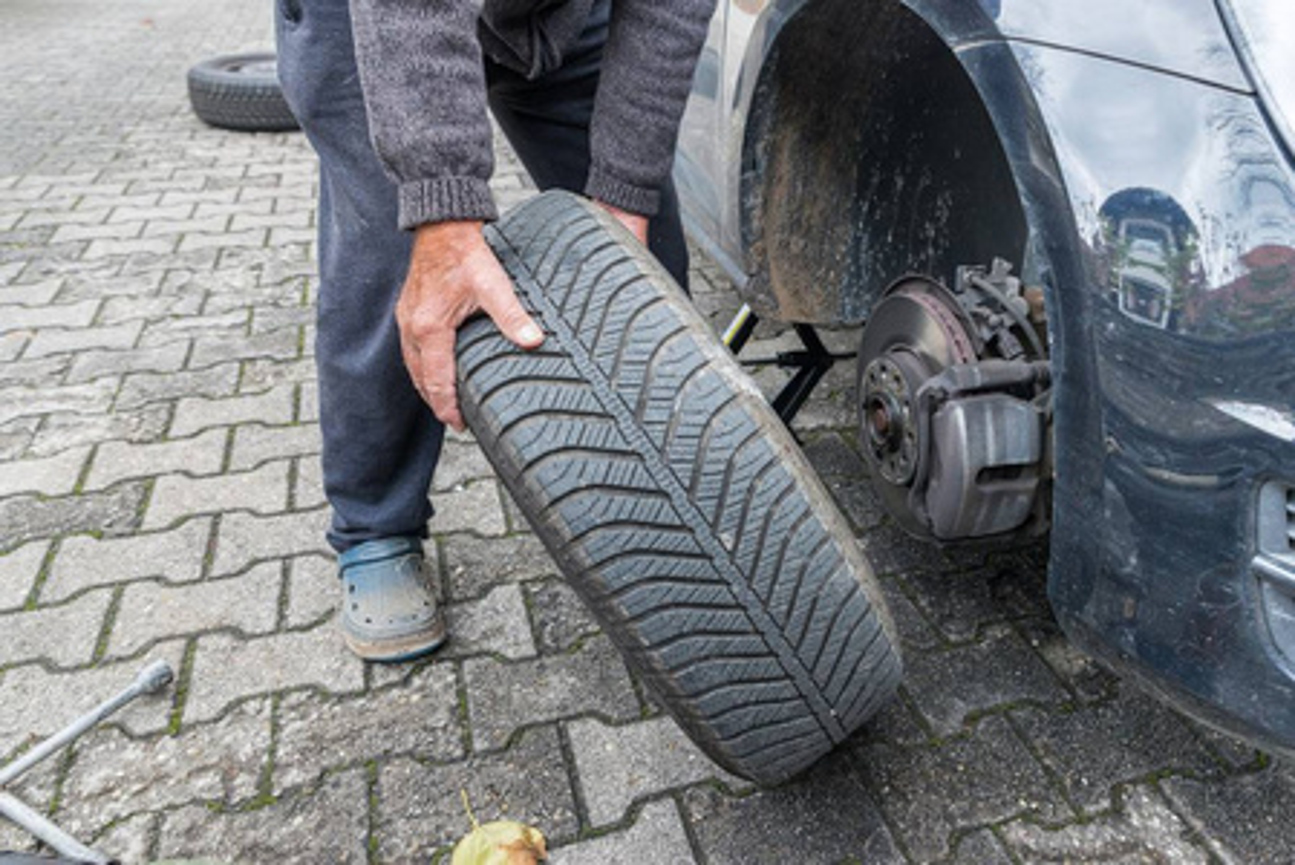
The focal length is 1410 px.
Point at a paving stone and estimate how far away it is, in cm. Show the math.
Location: (165, 768)
Edge pixels: (64, 797), (269, 742)
Apparent span = √((269 - 64)² + (797 - 742)²) = 212 px
Physical span ≈ 22.7 cm
Distance = focal length · physical span / apparent span = 1410 · 22.7 / 212 = 151.0 cm
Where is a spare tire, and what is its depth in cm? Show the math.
Location: (673, 500)
Edge pixels: (506, 223), (829, 748)
Apparent span = √((829 - 506)² + (748 - 223)²) = 616 px
Physical span ≈ 55.3 cm
Distance = focal length · physical span / apparent span = 1410 · 55.3 / 616 = 126.6 cm
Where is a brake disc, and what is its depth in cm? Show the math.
Location: (898, 379)
Edge pixels: (886, 508), (921, 278)
Apparent span = √((921 - 886)² + (508 - 278)²) = 233 px
Physical span ≈ 26.2 cm
Distance = focal length · physical span / apparent span = 1410 · 26.2 / 233 = 158.5 cm
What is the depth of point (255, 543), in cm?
187.8
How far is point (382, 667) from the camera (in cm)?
165.8
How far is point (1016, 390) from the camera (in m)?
1.45
